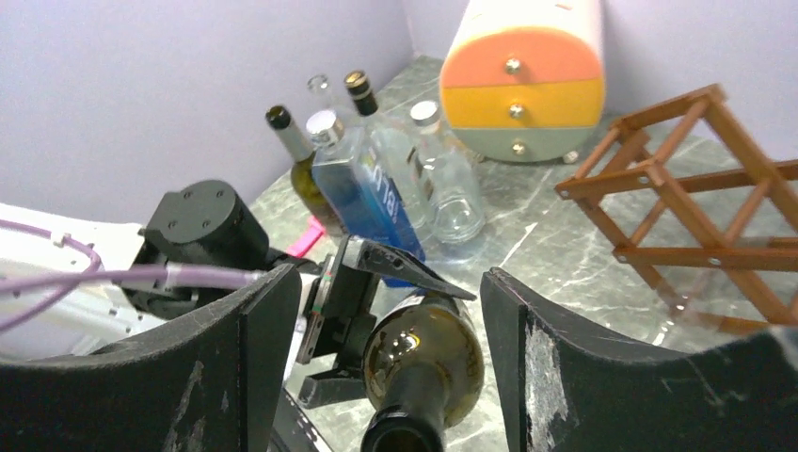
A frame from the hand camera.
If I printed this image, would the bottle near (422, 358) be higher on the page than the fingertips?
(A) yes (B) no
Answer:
(B) no
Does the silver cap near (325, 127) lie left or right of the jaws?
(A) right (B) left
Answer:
(B) left
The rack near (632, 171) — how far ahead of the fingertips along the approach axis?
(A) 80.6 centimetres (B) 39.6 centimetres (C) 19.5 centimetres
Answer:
(C) 19.5 centimetres
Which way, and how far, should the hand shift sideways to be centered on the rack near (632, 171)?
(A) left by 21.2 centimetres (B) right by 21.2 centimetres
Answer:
(B) right by 21.2 centimetres
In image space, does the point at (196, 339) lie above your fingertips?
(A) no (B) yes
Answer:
(A) no
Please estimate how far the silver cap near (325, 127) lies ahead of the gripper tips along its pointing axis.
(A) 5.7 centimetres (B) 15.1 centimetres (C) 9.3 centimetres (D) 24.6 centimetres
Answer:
(D) 24.6 centimetres
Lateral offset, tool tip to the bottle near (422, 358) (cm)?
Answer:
right by 1.4 centimetres
